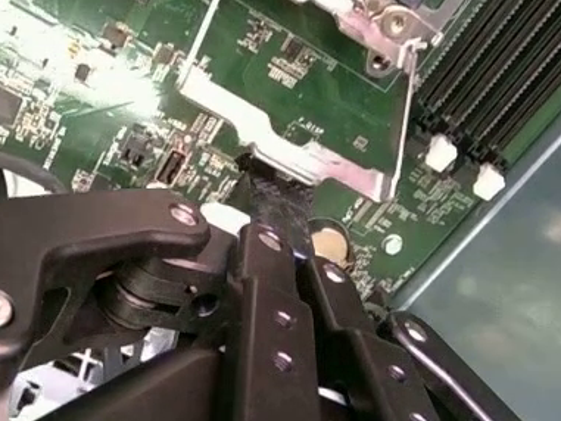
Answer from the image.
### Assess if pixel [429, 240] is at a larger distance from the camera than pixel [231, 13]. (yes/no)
Yes.

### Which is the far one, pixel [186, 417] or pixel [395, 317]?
Of pixel [186, 417] and pixel [395, 317], the more distant from the viewpoint is pixel [395, 317].

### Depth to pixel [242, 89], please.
From the lens, pixel [242, 89] is about 19.3 centimeters away.

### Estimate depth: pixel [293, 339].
Pixel [293, 339] is at a depth of 9.0 centimeters.

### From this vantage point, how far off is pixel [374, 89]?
From the lens, pixel [374, 89] is about 19.7 centimeters away.

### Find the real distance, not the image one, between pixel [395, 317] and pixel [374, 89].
Straight-line distance, pixel [395, 317] to pixel [374, 89]: 9.4 centimeters.

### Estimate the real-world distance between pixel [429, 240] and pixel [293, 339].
The distance of pixel [429, 240] from pixel [293, 339] is about 14.8 centimeters.

